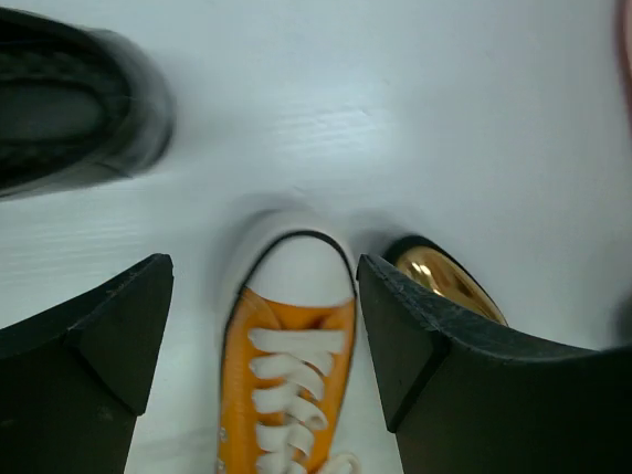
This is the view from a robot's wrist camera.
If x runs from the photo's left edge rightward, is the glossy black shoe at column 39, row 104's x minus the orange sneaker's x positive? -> No.
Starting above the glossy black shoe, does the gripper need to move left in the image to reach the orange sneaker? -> No.
